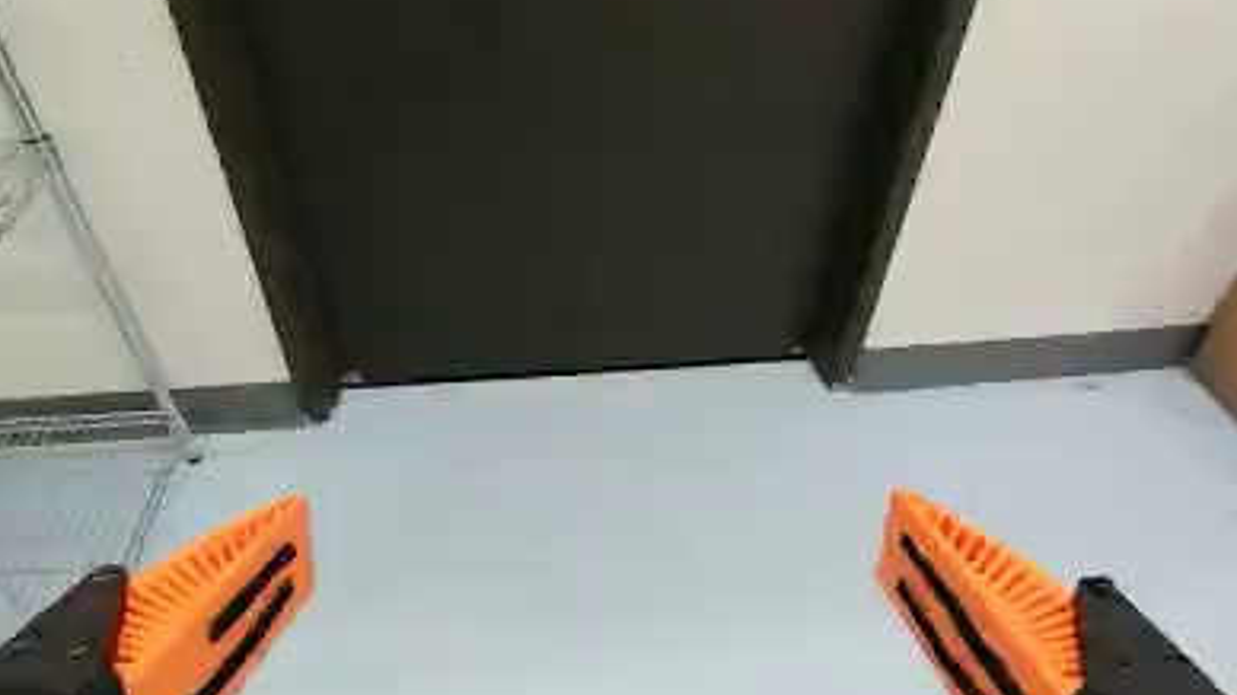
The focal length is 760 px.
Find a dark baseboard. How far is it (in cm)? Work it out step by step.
Location: (1028, 361)
Endpoints: (851, 372), (1198, 345)
Size in the image = sqrt((1198 - 851)^2 + (372 - 345)^2) = 348 px
True size ≈ 65.6 cm
Depth = focal length * true size / size in the image = 760 * 65.6 / 348 = 143.3 cm
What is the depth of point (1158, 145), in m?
1.131
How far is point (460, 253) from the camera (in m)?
1.225
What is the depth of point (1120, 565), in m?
1.098
